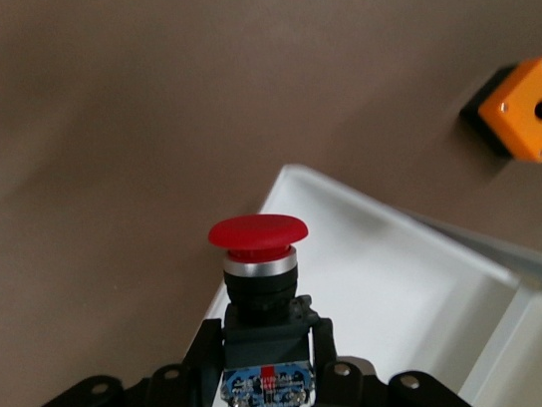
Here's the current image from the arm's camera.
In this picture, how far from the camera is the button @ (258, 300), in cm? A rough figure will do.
Roughly 15 centimeters
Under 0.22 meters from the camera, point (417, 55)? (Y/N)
N
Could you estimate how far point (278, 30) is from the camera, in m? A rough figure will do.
Roughly 0.38 meters
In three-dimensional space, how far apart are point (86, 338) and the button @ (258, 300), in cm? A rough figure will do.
Roughly 35 centimeters
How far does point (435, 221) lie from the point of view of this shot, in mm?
Roughly 439 millimeters
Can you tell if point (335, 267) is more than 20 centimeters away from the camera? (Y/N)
Y
